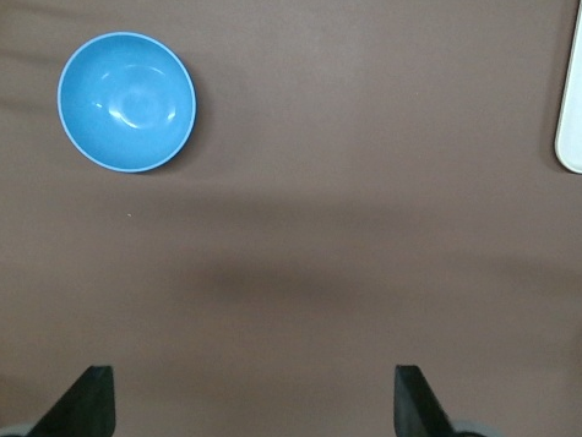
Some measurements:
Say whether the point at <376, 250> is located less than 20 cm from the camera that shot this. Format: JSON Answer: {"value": false}
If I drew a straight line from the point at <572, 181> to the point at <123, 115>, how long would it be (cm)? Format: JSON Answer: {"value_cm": 50.6}
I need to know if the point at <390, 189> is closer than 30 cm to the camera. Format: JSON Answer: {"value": false}
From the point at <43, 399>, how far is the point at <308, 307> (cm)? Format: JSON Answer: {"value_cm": 34.5}
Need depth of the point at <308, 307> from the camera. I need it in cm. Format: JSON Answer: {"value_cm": 56.4}
